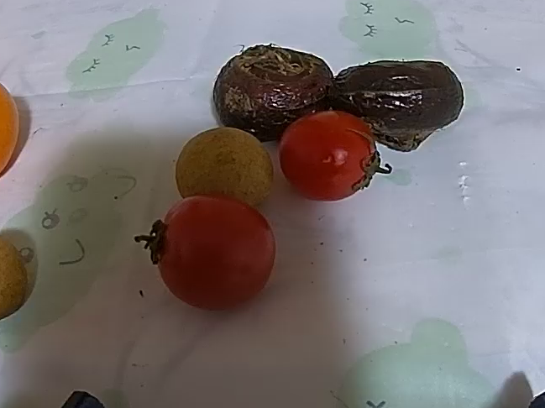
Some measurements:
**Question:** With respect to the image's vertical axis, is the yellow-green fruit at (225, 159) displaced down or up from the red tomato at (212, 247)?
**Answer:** Up

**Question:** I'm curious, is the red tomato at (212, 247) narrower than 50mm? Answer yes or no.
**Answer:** Yes

